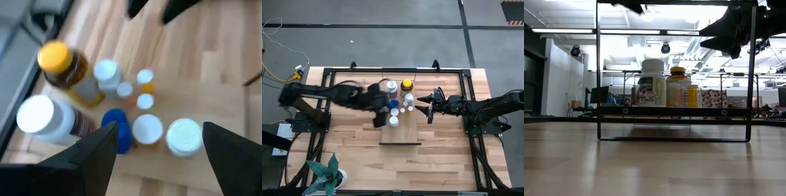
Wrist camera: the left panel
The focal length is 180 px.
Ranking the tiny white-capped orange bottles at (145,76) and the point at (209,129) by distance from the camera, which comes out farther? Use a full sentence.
Measured from the camera, the farther of the tiny white-capped orange bottles at (145,76) and the point at (209,129) is the tiny white-capped orange bottles at (145,76).
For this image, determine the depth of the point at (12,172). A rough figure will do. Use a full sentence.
Looking through the camera, the point at (12,172) is about 4 cm away.
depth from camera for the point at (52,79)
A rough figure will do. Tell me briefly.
The point at (52,79) is at a depth of 27 cm.
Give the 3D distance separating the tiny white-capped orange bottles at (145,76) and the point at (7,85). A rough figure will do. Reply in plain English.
Straight-line distance, the tiny white-capped orange bottles at (145,76) to the point at (7,85): 39 cm.
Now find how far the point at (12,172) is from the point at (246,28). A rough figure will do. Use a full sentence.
The direct distance between the point at (246,28) and the point at (12,172) works out to 51 cm.
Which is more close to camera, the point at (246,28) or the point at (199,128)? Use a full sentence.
In this photo, of the point at (246,28) and the point at (199,128), the one closer to the camera is the point at (199,128).
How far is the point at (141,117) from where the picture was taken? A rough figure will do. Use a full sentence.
The photo places the point at (141,117) at a depth of 26 cm.
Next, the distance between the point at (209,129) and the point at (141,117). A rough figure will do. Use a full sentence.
The distance of the point at (209,129) from the point at (141,117) is about 17 cm.
